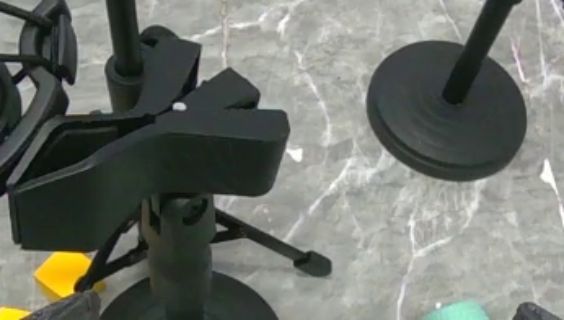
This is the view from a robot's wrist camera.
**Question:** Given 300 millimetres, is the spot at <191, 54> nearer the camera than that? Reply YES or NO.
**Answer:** YES

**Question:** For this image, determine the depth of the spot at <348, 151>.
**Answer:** 478 millimetres

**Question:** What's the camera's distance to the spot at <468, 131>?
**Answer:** 476 millimetres

